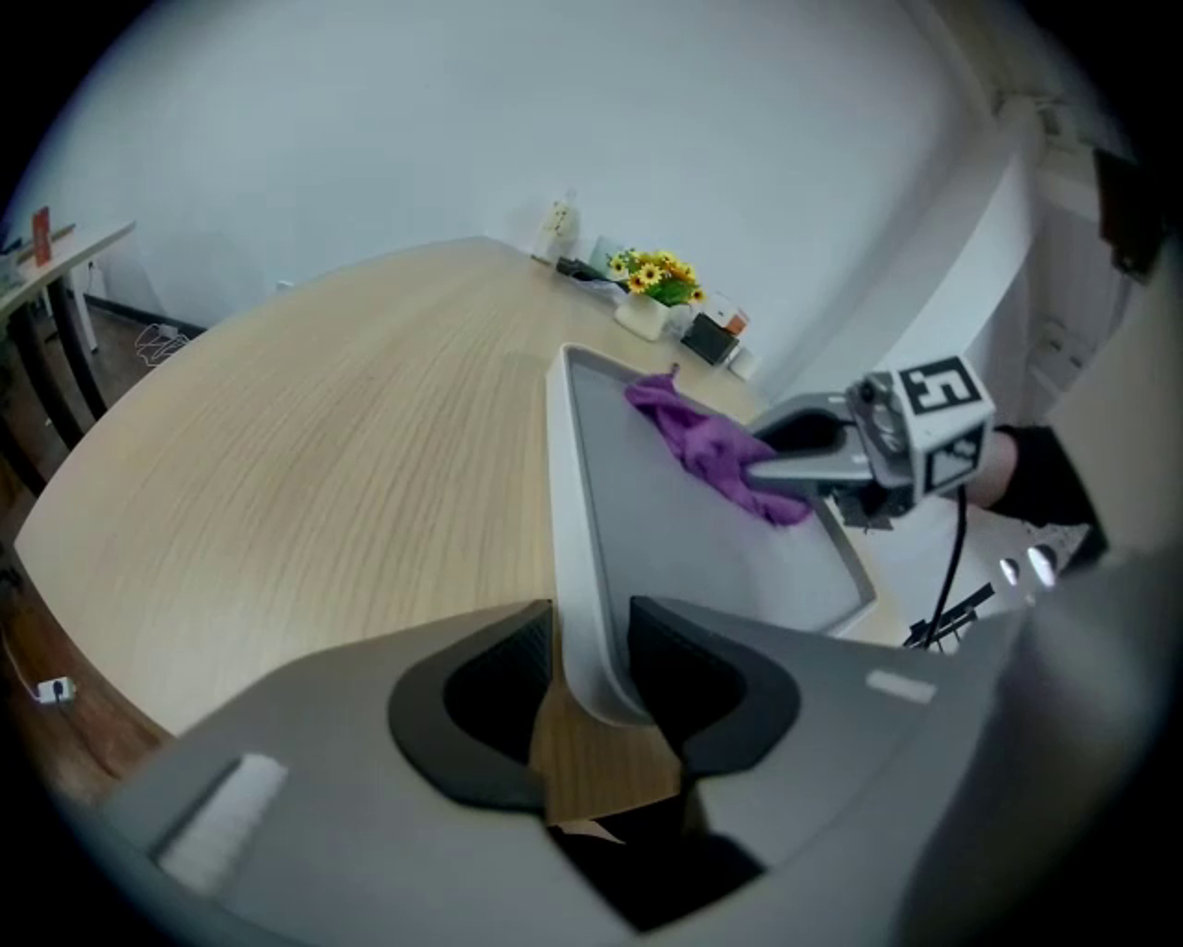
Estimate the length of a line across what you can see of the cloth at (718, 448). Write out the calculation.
Actual size ≈ 5.2 cm
Opposite edges: (696, 476), (738, 425)
Size in pixels = sqrt((738 - 696)^2 + (476 - 425)^2) = 66 px
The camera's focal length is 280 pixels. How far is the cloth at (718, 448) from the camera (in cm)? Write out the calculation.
Depth = focal length * actual size / size in pixels = 280 * 5.2 / 66 = 22.1 cm
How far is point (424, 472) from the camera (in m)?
0.126
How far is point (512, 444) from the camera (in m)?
0.168
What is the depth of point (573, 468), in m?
0.137
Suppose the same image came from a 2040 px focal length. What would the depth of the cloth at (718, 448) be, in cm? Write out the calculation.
Depth = focal length * actual size / size in pixels = 2040 * 5.2 / 66 = 160.7 cm
